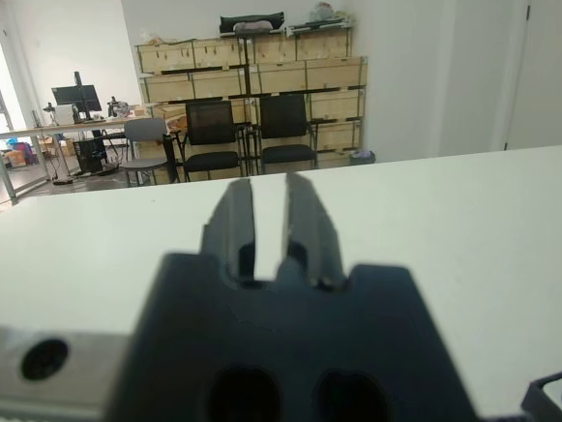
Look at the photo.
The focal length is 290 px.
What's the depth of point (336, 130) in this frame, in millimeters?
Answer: 2763 mm
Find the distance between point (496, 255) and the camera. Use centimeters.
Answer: 32.0 cm
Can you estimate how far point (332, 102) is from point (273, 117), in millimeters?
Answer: 657 mm
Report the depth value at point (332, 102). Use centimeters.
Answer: 268.1 cm
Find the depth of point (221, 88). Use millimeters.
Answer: 2600 mm
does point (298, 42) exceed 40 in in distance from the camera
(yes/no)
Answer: Yes
